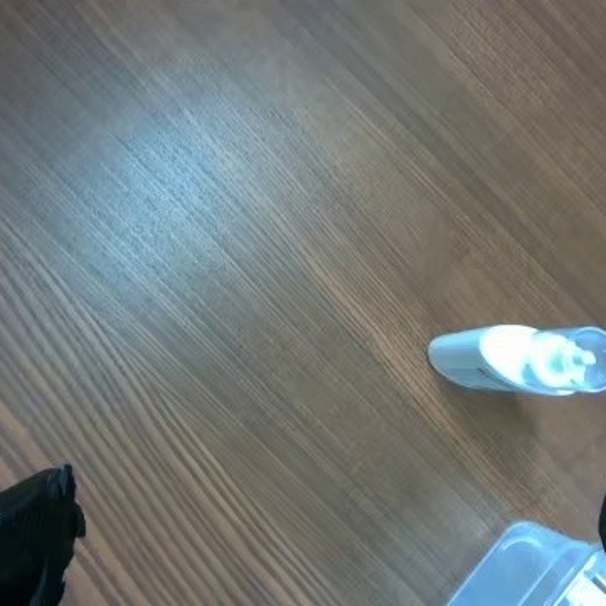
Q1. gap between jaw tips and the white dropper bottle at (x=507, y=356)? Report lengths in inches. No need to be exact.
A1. Roughly 8in.

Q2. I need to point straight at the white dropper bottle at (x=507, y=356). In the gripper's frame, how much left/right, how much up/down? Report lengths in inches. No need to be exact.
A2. Right 3in, down 3in.

